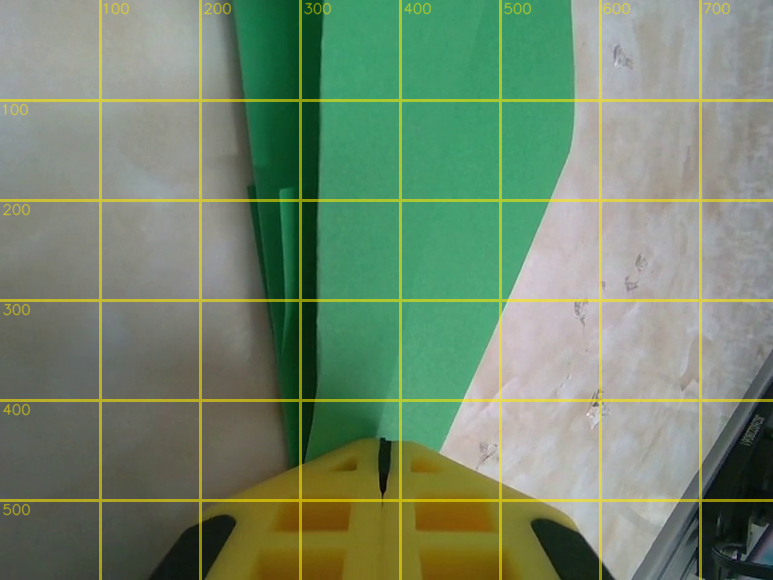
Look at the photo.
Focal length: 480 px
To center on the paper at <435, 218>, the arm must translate right.
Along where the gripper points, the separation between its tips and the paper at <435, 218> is 0.022 m.
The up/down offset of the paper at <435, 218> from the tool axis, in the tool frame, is 0.044 m up.
